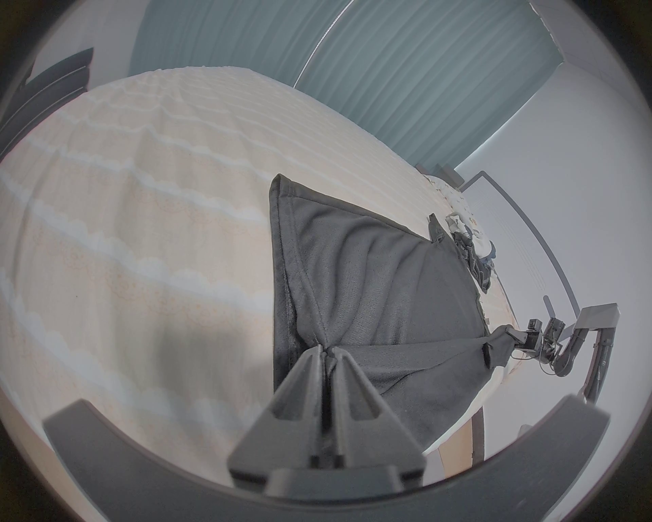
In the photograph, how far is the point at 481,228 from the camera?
3.469ft

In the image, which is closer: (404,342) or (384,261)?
(404,342)

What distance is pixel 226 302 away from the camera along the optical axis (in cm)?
10.9

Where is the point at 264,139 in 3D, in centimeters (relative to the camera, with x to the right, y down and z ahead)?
(-10.1, -20.2, 25.0)

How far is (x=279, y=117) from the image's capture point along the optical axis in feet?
1.14

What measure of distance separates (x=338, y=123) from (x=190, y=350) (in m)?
0.88

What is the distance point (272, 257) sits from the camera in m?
0.15

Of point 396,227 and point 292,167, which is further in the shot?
point 396,227

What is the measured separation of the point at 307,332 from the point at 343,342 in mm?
33

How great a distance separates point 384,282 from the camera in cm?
18.8

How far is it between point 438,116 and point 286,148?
1751mm

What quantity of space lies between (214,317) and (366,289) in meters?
0.13

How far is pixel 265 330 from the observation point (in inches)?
4.47

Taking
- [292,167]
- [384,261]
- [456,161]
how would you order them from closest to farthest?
[384,261]
[292,167]
[456,161]

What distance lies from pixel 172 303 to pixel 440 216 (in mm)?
900

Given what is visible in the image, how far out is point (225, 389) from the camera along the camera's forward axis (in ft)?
0.27

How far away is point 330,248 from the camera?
6.88 inches

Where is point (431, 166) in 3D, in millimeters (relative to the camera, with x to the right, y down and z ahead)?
(1138, -1017, 1588)

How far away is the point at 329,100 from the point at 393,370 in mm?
1690

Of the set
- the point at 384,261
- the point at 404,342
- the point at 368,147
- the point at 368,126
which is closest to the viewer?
the point at 404,342

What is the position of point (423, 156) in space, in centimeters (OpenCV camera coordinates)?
(99.4, -106.3, 149.1)

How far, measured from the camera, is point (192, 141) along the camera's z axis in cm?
16.1

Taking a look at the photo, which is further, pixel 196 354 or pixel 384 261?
pixel 384 261
